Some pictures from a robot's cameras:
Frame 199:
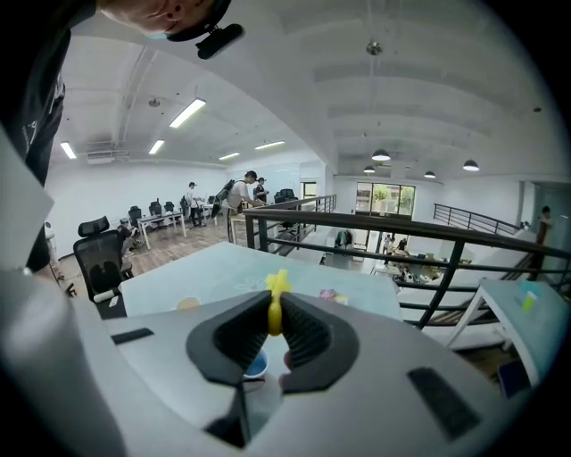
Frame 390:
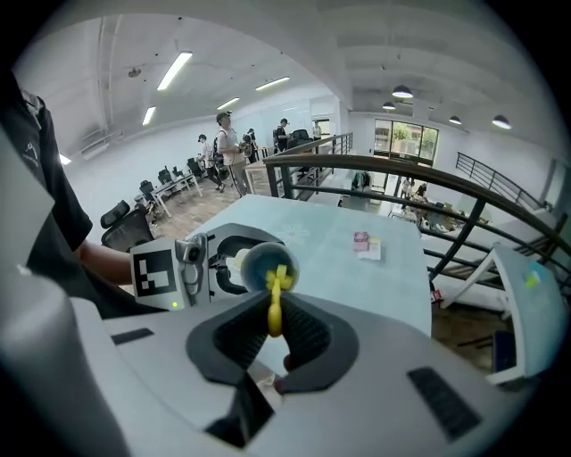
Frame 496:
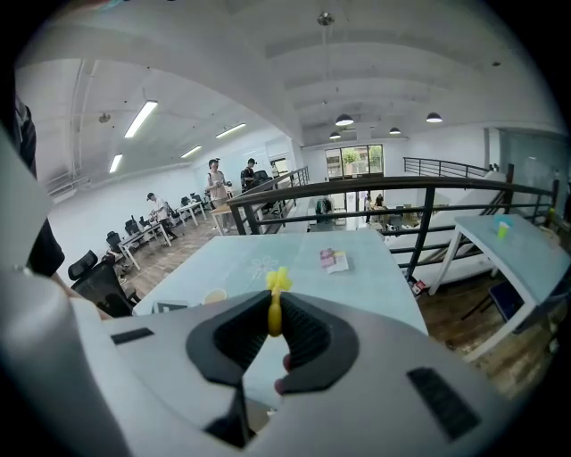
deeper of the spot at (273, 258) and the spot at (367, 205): the spot at (367, 205)
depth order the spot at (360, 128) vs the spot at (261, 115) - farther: the spot at (360, 128)
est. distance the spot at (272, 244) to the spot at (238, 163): 5.3 metres
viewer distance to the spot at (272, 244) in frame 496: 0.8 metres
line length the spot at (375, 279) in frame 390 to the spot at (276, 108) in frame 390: 5.8 metres
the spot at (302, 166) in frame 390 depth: 0.9 metres
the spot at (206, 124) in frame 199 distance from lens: 3.3 metres
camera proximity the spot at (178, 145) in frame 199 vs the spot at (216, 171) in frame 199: the spot at (178, 145) in frame 199
